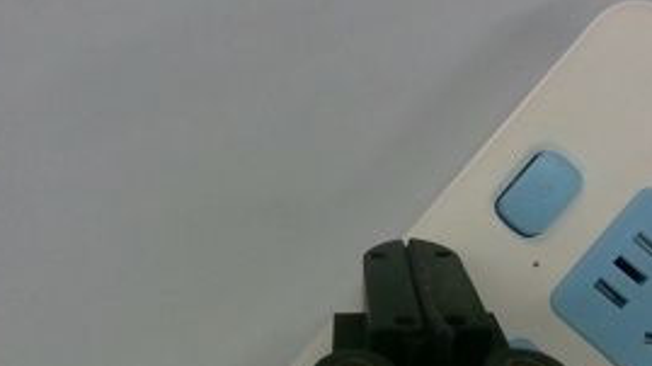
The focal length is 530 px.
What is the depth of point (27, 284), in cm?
14.9
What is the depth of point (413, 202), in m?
0.144
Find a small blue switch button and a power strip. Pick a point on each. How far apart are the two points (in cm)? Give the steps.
Small blue switch button: pixel (539, 192), depth: about 11.0 cm
Power strip: pixel (650, 209), depth: about 11.0 cm
Difference in the image plane: about 2.4 cm
Depth difference = 11.0 - 11.0 = 0.0 cm
Distance = sqrt(difference in the image plane^2 + depth difference^2) = sqrt(2.4^2 + 0.0^2) = 2.4 cm
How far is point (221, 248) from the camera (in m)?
0.146
